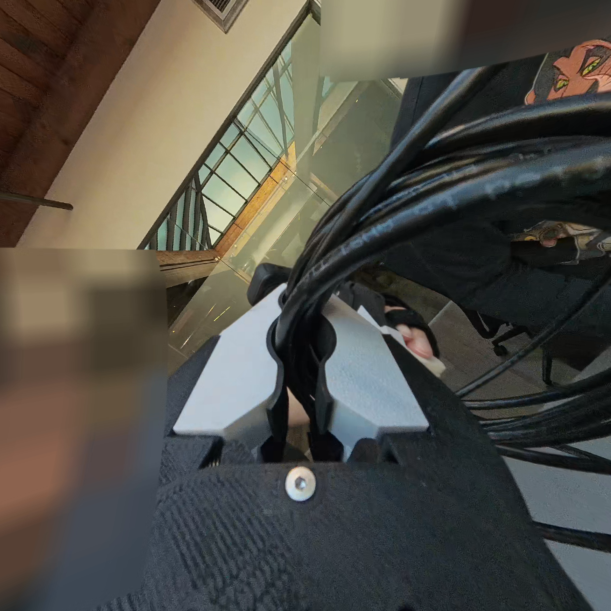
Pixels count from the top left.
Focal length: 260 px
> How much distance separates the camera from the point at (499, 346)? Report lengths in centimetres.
About 158.7 centimetres from the camera.
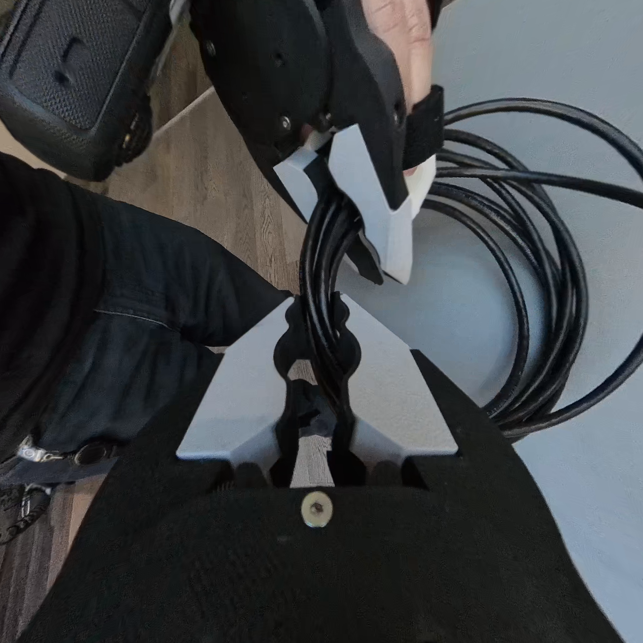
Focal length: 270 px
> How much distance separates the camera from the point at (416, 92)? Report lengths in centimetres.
About 11.5 centimetres from the camera.
